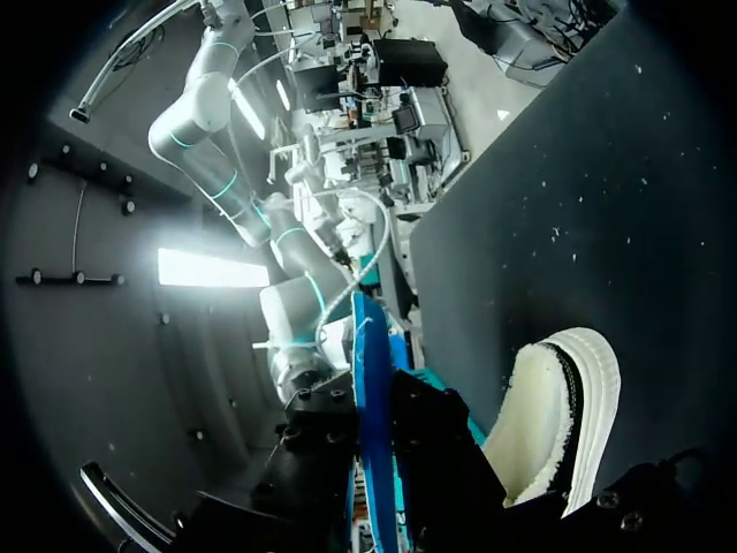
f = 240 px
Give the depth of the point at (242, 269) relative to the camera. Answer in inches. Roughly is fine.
108 inches

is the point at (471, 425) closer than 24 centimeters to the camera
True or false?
False

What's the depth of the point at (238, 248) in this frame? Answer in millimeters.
3334 millimeters

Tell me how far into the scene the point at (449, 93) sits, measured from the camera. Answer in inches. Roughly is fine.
55 inches

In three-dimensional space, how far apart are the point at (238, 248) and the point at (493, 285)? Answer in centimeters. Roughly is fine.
385 centimeters

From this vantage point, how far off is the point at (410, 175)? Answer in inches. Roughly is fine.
114 inches

